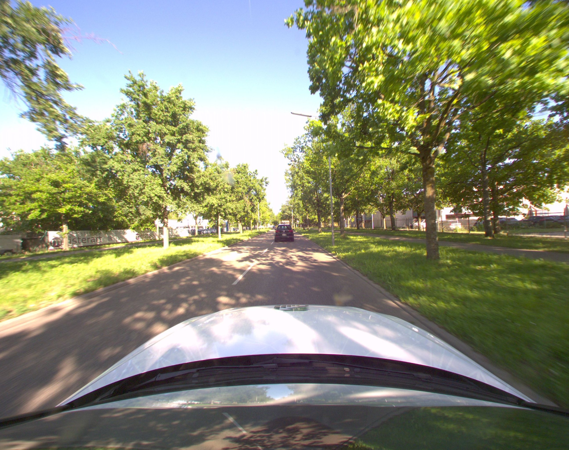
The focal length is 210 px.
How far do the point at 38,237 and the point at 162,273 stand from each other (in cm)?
2068

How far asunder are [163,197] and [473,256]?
14.8m

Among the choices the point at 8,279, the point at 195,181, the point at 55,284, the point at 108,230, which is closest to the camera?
the point at 55,284

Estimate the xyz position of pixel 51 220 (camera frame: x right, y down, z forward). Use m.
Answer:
(-22.12, -0.35, 19.87)

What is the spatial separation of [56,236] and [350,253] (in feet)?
86.3

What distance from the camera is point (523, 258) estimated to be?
657 centimetres

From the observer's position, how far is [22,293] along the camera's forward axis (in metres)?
4.96

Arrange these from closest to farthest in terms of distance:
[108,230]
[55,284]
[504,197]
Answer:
[55,284] → [504,197] → [108,230]

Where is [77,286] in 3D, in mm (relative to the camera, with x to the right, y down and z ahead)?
(-5673, 1656, 5713)

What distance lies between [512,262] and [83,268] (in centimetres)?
1465

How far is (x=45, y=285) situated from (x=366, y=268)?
9.18 metres

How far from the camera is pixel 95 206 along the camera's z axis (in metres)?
22.4

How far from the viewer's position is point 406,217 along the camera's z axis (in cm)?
5243

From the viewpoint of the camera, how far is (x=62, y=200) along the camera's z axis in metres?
17.0

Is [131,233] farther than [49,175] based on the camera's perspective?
Yes

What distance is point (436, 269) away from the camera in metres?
6.10

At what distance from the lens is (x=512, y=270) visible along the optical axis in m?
5.46

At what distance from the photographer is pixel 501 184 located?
18.9 meters

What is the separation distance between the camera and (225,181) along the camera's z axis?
24.2 m

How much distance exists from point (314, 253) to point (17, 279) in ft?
36.8

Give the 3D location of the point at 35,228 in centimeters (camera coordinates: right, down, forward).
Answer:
(-2250, 38, 1894)

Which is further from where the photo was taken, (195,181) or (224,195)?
(224,195)
